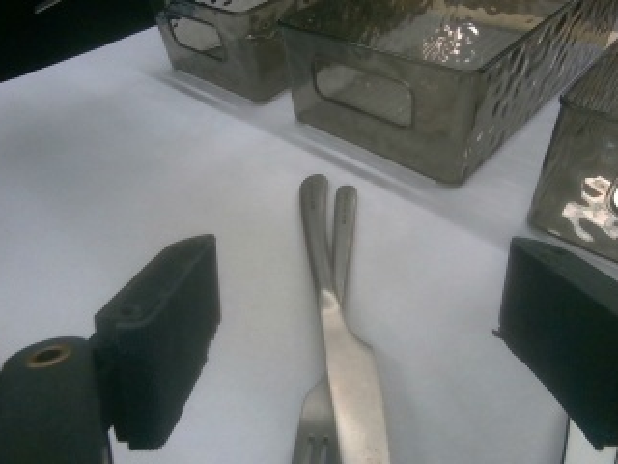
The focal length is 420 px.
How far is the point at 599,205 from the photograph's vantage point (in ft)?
0.640

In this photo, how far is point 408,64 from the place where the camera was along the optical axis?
0.751 feet

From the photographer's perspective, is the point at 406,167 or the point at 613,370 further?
the point at 406,167

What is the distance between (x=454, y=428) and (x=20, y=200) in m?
0.319

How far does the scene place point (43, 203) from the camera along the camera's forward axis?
0.302 meters

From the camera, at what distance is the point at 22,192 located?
315 mm

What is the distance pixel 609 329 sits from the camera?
6.8 cm

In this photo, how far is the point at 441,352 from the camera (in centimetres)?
18.8

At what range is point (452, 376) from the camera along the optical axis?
17.9 centimetres

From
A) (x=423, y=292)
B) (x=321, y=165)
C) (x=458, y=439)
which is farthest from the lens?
(x=321, y=165)

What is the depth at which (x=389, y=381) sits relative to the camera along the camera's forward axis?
0.181 metres

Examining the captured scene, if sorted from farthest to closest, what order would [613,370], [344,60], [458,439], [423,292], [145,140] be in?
[145,140]
[344,60]
[423,292]
[458,439]
[613,370]

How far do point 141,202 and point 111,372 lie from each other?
244 mm

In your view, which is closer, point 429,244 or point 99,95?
point 429,244

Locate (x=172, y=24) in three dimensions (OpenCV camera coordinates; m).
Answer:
(-0.125, -0.191, 0.388)

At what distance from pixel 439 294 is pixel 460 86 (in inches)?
4.27

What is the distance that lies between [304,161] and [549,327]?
23.6 cm

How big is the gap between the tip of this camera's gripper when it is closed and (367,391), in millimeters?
75

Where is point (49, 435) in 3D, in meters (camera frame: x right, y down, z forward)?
(-0.030, 0.024, 0.049)

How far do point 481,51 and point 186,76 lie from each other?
0.949 feet

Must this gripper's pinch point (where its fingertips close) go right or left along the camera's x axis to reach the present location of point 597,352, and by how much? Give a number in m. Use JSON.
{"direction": "right", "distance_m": 0.038}

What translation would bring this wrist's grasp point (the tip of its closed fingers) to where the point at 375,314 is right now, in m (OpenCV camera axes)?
(0.021, 0.034, 0.094)

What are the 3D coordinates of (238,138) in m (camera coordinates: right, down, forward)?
(-0.055, -0.074, 0.334)

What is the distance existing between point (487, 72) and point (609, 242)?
10.5cm

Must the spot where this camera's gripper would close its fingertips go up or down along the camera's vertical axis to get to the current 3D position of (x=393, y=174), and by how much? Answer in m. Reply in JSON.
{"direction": "up", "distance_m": 0.045}

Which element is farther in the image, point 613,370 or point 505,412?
point 505,412

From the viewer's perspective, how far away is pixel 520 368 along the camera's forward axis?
178 mm
